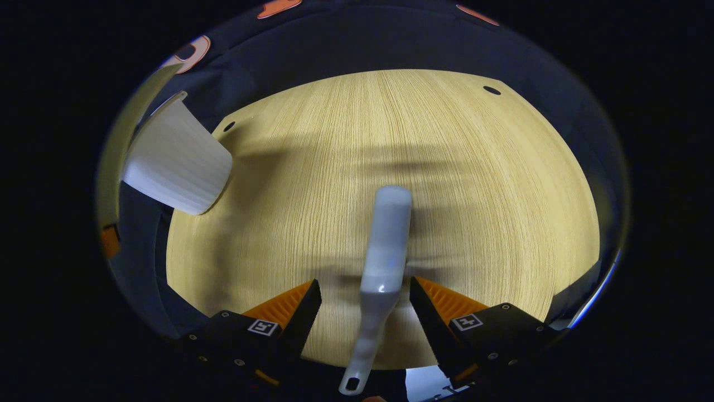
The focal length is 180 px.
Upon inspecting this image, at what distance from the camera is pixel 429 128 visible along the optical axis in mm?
225

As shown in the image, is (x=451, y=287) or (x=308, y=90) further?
(x=308, y=90)

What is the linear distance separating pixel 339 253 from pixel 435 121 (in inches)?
9.89

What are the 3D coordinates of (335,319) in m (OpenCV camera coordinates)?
(-0.023, 0.133, 0.148)

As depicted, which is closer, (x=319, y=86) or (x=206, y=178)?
(x=206, y=178)

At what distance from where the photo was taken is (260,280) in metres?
0.18

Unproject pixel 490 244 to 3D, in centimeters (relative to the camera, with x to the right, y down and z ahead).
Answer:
(14.2, 4.8, 15.0)

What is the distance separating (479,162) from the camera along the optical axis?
18.9cm

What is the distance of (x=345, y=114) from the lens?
268 mm

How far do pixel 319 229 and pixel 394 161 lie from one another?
0.421 ft

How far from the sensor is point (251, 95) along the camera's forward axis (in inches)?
14.90

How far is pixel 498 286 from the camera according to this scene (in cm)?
12.8

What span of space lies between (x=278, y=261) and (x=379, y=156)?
0.19 m

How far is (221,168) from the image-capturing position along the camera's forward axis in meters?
0.23

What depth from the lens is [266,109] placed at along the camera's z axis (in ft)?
1.15

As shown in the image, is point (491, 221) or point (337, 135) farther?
point (337, 135)

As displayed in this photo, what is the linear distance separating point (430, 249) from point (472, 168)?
12.7cm

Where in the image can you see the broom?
[384,251]
